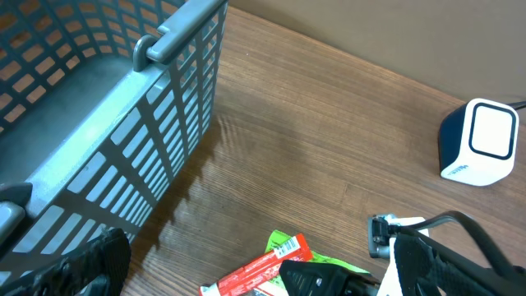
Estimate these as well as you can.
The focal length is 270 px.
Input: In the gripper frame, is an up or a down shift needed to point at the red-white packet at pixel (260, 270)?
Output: It's down.
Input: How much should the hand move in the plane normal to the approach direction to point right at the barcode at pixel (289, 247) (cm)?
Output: Shift 3.4 centimeters right and 19.3 centimeters down.
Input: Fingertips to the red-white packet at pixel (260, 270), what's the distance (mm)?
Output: The gap is 270 millimeters.
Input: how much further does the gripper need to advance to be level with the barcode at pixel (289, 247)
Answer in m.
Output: 0.182 meters ahead.
